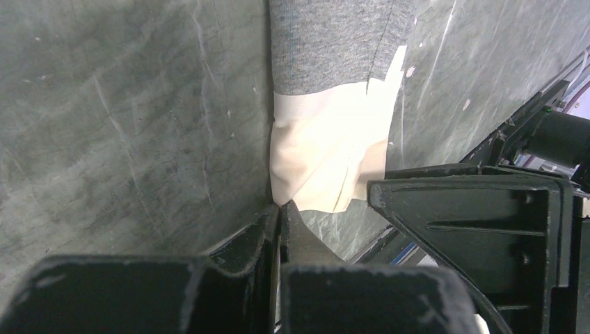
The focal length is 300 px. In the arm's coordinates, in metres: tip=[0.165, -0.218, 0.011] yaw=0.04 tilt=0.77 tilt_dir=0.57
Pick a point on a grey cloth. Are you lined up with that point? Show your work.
Grey cloth: pixel (335, 42)
Where the gripper would land if lowered vertically: (276, 200)
Gap right in the picture ≈ 0.020 m
Gap up in the picture ≈ 0.074 m
Picture right, in the arm's axes = (cos(yaw), sin(yaw)) = (cos(0.04), sin(0.04)) = (0.999, 0.040)
Picture up, in the arm's axes = (-sin(yaw), cos(yaw)) = (-0.040, 0.999)
Move = gap right × picture right + gap up × picture up = 0.020 × (0.999, 0.040) + 0.074 × (-0.040, 0.999) = (0.017, 0.075) m
Target = tip + move = (0.165, -0.218) + (0.017, 0.075) = (0.182, -0.143) m
Length of the move = √(0.017² + 0.075²) = 0.077 m
Lined up (within 0.02 m)? 0.077 ≥ 0.02, so no
